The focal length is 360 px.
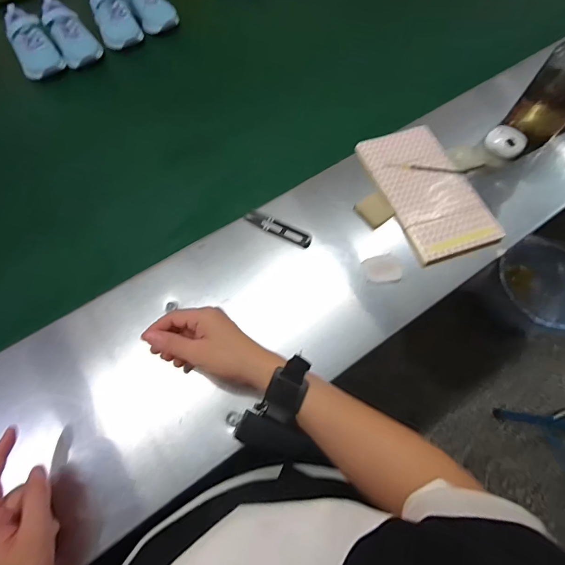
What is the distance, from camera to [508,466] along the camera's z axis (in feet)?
3.61

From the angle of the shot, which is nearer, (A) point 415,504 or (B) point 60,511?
(A) point 415,504

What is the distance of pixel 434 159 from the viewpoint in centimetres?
54.1

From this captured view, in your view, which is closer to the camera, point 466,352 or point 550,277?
point 550,277

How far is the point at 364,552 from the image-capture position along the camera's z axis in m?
0.25

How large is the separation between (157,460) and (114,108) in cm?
110.4

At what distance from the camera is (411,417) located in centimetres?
113.2

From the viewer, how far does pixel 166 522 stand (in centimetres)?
40.6

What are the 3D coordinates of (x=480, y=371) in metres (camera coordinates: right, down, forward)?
(0.579, 0.243, 1.157)

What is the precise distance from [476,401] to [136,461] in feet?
3.49

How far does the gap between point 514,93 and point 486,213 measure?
0.750ft

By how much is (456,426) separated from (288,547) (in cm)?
99.1

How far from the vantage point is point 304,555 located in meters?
0.27

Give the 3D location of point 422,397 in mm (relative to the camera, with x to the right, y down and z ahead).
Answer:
(401, 315, 1144)

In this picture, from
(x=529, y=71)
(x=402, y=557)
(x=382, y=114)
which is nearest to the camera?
(x=402, y=557)

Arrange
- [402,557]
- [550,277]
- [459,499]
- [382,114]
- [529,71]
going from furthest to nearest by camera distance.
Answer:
[550,277] → [382,114] → [529,71] → [459,499] → [402,557]

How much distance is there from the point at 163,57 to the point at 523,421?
132.4cm

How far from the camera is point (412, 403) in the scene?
1.14 m

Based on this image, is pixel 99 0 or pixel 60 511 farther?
pixel 99 0

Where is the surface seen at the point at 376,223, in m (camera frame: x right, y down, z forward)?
(0.129, -0.088, 0.504)

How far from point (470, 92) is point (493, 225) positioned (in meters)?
0.26

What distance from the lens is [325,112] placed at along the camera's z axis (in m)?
0.79

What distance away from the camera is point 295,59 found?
71.9 centimetres
